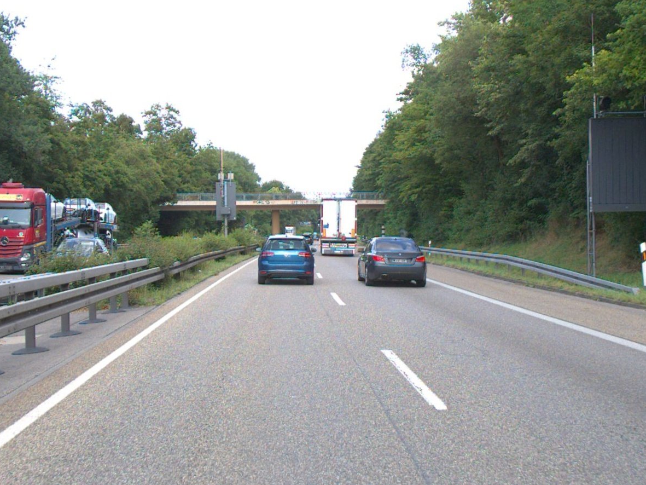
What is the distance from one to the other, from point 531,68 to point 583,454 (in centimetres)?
3181

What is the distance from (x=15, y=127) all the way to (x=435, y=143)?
26136mm

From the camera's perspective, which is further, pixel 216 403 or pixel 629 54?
pixel 629 54

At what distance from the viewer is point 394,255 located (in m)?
25.4

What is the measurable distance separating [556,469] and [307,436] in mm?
1942

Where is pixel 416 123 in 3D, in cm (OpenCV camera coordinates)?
(702, -850, 6686)

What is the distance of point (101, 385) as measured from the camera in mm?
9146

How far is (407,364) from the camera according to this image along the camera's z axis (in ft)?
36.2

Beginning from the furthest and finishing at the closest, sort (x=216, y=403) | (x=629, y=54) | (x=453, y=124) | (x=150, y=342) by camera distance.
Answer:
(x=453, y=124) → (x=629, y=54) → (x=150, y=342) → (x=216, y=403)

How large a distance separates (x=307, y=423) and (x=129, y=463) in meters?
1.88

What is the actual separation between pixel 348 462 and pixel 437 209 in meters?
68.2

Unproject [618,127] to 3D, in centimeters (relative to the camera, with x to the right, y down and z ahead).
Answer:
(909, -339, 2760)

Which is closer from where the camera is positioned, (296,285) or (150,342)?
(150,342)

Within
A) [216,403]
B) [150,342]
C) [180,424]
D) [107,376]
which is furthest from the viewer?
[150,342]

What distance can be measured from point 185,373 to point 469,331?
6.27 m

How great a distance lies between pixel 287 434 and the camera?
6.99m

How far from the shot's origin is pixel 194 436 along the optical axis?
22.8ft

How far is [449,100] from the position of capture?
4936 centimetres

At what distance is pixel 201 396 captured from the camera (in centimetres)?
866

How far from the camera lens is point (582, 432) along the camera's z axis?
7237 mm

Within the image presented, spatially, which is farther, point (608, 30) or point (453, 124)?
point (453, 124)

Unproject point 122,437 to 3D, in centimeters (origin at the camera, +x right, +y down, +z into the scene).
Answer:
(-156, 145, 685)

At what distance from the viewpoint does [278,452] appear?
254 inches
